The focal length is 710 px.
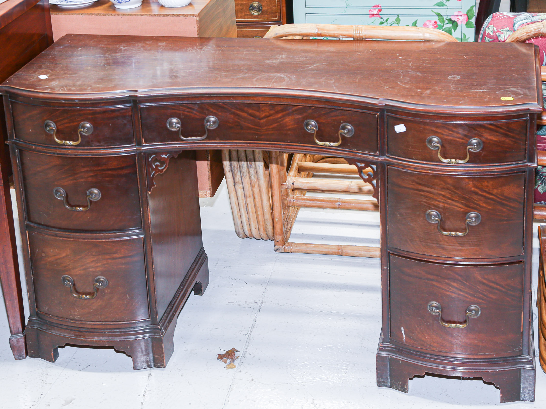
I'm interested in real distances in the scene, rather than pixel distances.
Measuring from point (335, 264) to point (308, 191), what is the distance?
58 cm

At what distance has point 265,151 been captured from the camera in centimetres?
282

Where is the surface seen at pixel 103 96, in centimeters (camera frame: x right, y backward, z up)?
(-46, -192, 29)

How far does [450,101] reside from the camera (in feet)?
5.82

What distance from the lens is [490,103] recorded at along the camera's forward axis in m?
1.75

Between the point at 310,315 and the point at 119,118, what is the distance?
3.37ft

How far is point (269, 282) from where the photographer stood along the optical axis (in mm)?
2744

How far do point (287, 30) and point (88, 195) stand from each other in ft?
2.99

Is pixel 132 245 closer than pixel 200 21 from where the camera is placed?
Yes

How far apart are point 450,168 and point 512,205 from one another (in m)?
0.20

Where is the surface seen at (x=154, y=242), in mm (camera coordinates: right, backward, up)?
(-368, -2195, -118)

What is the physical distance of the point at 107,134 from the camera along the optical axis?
1.99 m

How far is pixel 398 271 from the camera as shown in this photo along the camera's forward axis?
2037 millimetres

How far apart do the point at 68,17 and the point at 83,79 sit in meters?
0.81

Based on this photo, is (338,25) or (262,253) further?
(262,253)

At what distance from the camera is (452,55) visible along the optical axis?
2.13m

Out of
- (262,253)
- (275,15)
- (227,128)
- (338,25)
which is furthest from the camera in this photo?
(275,15)

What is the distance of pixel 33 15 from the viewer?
2.32 metres

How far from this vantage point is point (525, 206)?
6.07ft

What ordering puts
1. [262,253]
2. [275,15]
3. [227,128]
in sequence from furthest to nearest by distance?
[275,15] → [262,253] → [227,128]

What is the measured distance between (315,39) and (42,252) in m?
1.11

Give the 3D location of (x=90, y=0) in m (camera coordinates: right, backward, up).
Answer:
(-0.71, -2.74, 0.79)

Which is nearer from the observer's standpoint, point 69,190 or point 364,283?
point 69,190
